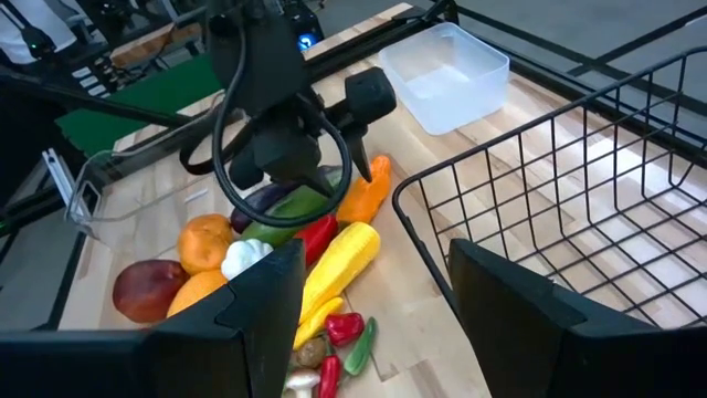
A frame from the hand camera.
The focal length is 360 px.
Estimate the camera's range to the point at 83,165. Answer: 0.660 m
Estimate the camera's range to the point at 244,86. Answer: 0.241 m
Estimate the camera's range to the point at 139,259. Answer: 0.457 m
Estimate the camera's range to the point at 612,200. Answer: 0.319 m
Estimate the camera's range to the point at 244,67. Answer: 0.231 m
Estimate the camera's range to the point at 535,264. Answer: 0.302 m
